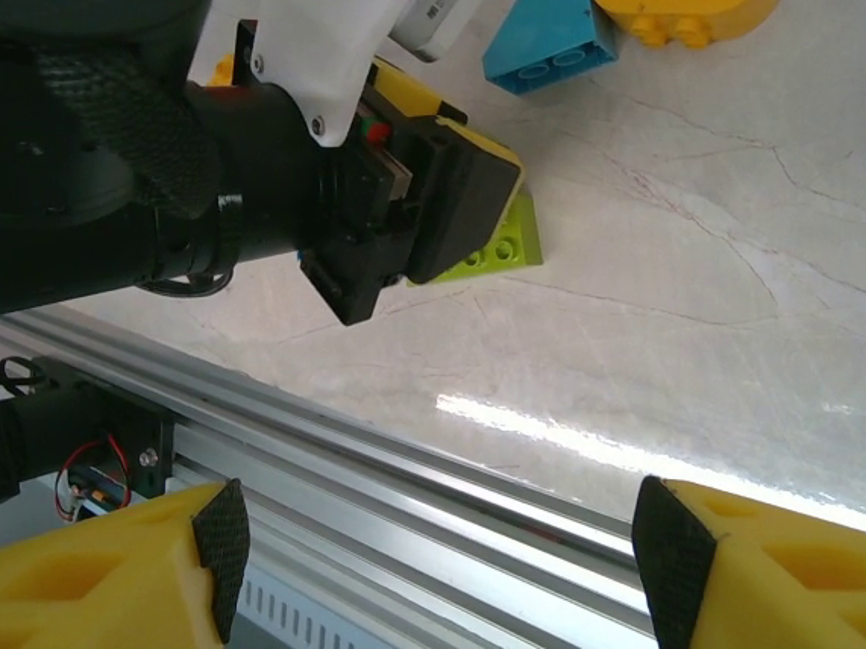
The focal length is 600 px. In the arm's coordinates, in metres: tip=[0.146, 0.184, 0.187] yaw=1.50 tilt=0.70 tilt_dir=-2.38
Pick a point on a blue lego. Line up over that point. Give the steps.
Blue lego: at (555, 35)
Going straight down, the gripper lands at: (666, 365)
Error right in the picture ≈ -0.032 m
Error up in the picture ≈ 0.130 m
Picture right, in the arm's axes = (cos(yaw), sin(yaw)) = (cos(1.50), sin(1.50)) = (0.071, 0.997)
Picture up, in the arm's axes = (-sin(yaw), cos(yaw)) = (-0.997, 0.071)
Move = error right · picture right + error up · picture up = -0.032 · (0.071, 0.997) + 0.130 · (-0.997, 0.071) = (-0.132, -0.023) m
Target = tip + move = (0.146, 0.184) + (-0.132, -0.023) = (0.014, 0.161) m
Length of the move = √((-0.132)² + (-0.023)²) = 0.134 m
Lined up already (within 0.02 m)? 0.134 ≥ 0.02, so no
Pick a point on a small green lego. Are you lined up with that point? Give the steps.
Small green lego: at (513, 247)
Going straight down, the gripper lands at: (666, 365)
Error right in the picture ≈ -0.058 m
Error up in the picture ≈ 0.050 m
Picture right, in the arm's axes = (cos(yaw), sin(yaw)) = (cos(1.50), sin(1.50)) = (0.071, 0.997)
Picture up, in the arm's axes = (-sin(yaw), cos(yaw)) = (-0.997, 0.071)
Move = error right · picture right + error up · picture up = -0.058 · (0.071, 0.997) + 0.050 · (-0.997, 0.071) = (-0.054, -0.054) m
Target = tip + move = (0.146, 0.184) + (-0.054, -0.054) = (0.092, 0.130) m
Length of the move = √((-0.054)² + (-0.054)²) = 0.076 m
Lined up (within 0.02 m)? 0.076 ≥ 0.02, so no
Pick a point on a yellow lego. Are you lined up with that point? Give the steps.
Yellow lego: at (701, 0)
Going straight down, the gripper lands at: (666, 365)
Error right in the picture ≈ 0.020 m
Error up in the picture ≈ 0.131 m
Picture right, in the arm's axes = (cos(yaw), sin(yaw)) = (cos(1.50), sin(1.50)) = (0.071, 0.997)
Picture up, in the arm's axes = (-sin(yaw), cos(yaw)) = (-0.997, 0.071)
Move = error right · picture right + error up · picture up = 0.020 · (0.071, 0.997) + 0.131 · (-0.997, 0.071) = (-0.129, 0.029) m
Target = tip + move = (0.146, 0.184) + (-0.129, 0.029) = (0.017, 0.213) m
Length of the move = √((-0.129)² + 0.029²) = 0.132 m
Lined up (within 0.02 m)? 0.132 ≥ 0.02, so no
